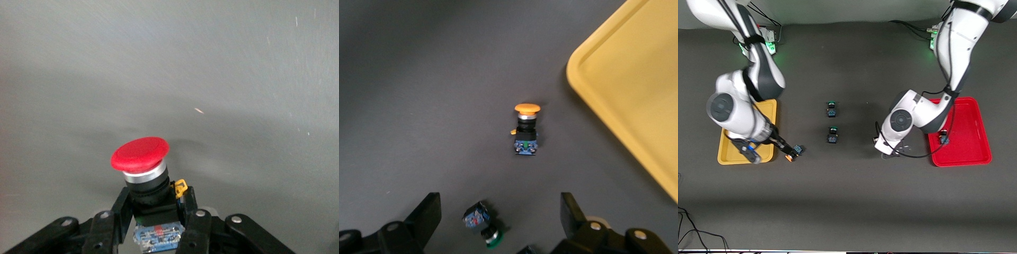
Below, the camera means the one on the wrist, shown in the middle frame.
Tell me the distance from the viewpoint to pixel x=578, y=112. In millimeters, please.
333 mm
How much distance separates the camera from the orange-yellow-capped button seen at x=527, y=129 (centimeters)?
31.8 cm
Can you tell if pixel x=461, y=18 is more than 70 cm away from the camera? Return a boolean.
false
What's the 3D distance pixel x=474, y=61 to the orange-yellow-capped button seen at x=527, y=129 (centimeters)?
13.7 cm
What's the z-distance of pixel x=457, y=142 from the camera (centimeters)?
35.8 cm
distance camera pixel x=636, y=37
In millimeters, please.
299 mm
